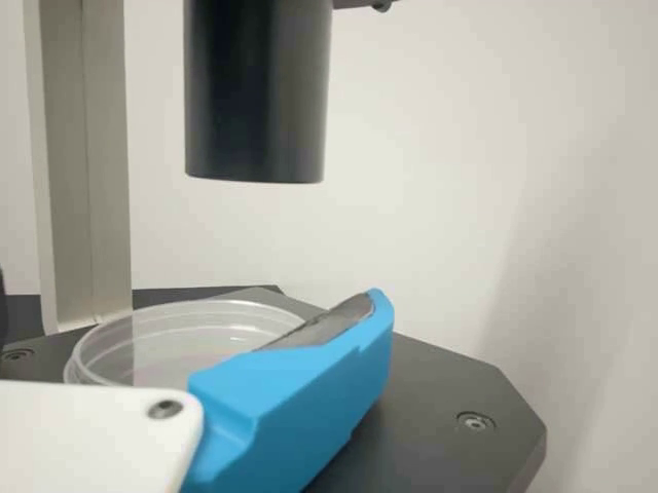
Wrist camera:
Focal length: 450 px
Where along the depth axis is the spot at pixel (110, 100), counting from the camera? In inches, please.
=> Approximately 8.0 in.
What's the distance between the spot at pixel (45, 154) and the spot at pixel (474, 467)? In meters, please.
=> Approximately 0.198 m.
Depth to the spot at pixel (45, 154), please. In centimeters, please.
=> Approximately 18.8 cm.
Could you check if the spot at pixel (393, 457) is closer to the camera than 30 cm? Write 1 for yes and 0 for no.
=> 1
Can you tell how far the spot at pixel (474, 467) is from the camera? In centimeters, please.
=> Approximately 13.1 cm.
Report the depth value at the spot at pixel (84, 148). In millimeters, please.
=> Approximately 199 mm.
